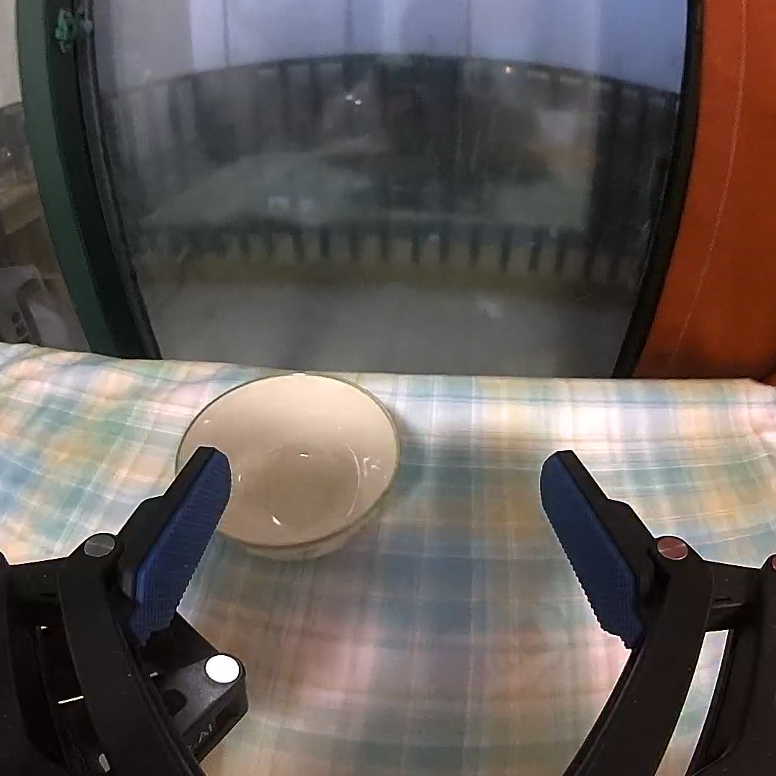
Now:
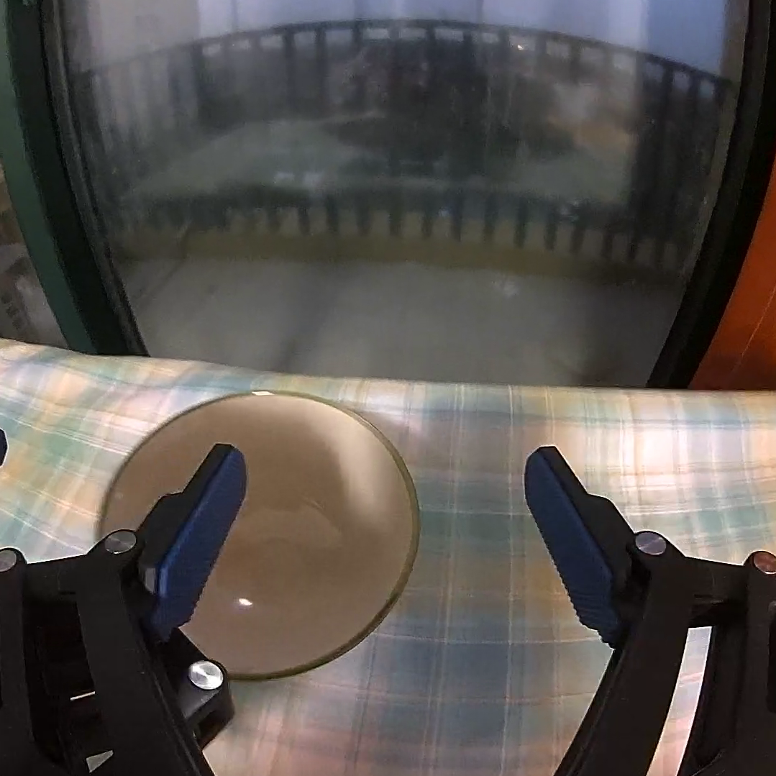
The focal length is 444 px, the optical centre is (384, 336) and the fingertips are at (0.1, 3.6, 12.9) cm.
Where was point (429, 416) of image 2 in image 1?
[411, 399]
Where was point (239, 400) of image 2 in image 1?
[268, 382]
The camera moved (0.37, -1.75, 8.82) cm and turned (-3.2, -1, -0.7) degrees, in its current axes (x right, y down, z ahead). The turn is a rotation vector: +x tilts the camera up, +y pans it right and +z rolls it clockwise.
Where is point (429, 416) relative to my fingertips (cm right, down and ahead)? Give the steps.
In image 1: (411, 399)
Lens distortion: small
Corrected for the turn = (411, 399) rotated by (3.2, 1, 0.7) degrees = (418, 374)
Parallax in y = 374 - 416 = -42 px
Pixels from centre = 374 - 336 = 38 px
Depth = (focal length · move down - pixels from centre · move ahead) / parallax = (444 · (-1.75) - 38 · 8.82) / (-42) = (-777 - 335.16) / (-42) = -1112.16 / (-42) = 26.5 cm
Right of the camera = (x - centre x) · depth / focal length = (429 - 384) · 26.5 / 444 = 2.7 cm
Down from the camera = (y - centre y) · depth / focal length = (416 - 336) · 26.5 / 444 = 4.8 cm
Offset = (right, down, depth) - fingertips = (2.7, 4.8, 26.5) - (0.1, 3.6, 12.9) = (2.6, 1.2, 13.6) cm
Between the fingers? no
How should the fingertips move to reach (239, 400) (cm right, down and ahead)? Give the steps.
In image 1: (268, 382)
Lens distortion: too large to triangulate
Depth ≈ 19.5 cm
Right of the camera ≈ -6.7 cm
Down from the camera ≈ 2.9 cm
Offset = (right, down, depth) - fingertips = (-6.7, 2.9, 19.5) - (0.1, 3.6, 12.9) = (-6.8, -0.7, 6.6) cm
Between the fingers? no
